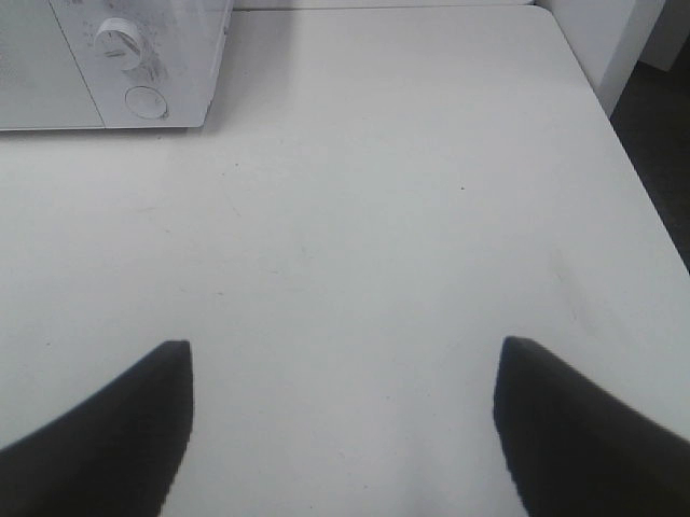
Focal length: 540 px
Query: What is the two-direction offset between the gripper axis and the microwave at pixel (108, 59)?
[1] 18.2 centimetres to the right, 5.1 centimetres down [2] 18.2 centimetres to the left, 5.1 centimetres up [3] 18.2 centimetres to the left, 5.1 centimetres down [4] 18.2 centimetres to the right, 5.1 centimetres up
Result: [2] 18.2 centimetres to the left, 5.1 centimetres up
Query: How far must I push the gripper forward so the fingertips line up with the microwave at pixel (108, 59)?
[1] 17.4 centimetres [2] 36.1 centimetres [3] 156.4 centimetres [4] 75.2 centimetres
Result: [2] 36.1 centimetres
